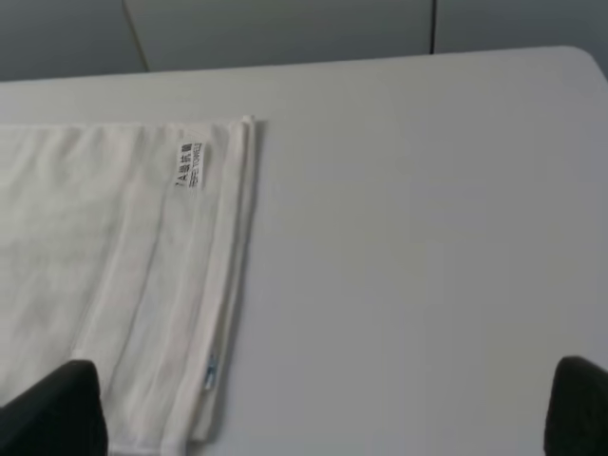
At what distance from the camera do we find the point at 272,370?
401 mm

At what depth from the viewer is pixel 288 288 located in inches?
17.53

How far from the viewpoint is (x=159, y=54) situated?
828 mm

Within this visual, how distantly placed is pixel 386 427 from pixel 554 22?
63.1 centimetres

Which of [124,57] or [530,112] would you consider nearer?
[530,112]

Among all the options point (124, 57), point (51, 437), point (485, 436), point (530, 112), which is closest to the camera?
point (51, 437)

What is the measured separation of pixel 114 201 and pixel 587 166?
421mm

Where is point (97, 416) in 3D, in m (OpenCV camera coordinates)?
(-0.039, 0.035, 0.111)

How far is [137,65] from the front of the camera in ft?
2.76

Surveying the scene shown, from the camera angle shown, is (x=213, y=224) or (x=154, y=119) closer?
(x=213, y=224)

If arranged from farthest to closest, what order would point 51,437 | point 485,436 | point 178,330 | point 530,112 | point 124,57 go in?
point 124,57 → point 530,112 → point 178,330 → point 485,436 → point 51,437

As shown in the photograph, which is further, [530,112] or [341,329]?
[530,112]

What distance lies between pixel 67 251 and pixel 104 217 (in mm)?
44

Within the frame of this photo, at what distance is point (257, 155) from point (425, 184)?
0.16 m

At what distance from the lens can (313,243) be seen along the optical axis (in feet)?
1.55

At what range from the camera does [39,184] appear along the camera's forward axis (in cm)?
54.5

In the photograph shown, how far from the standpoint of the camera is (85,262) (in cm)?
47.7

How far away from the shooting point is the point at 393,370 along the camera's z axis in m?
0.39

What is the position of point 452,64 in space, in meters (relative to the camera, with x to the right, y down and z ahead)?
(0.163, -0.182, 0.625)

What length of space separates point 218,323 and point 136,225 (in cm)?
13.2

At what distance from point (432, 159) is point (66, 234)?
1.093 feet

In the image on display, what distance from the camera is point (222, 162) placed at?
1.794ft

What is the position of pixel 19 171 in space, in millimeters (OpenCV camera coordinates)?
(-274, -59, 560)
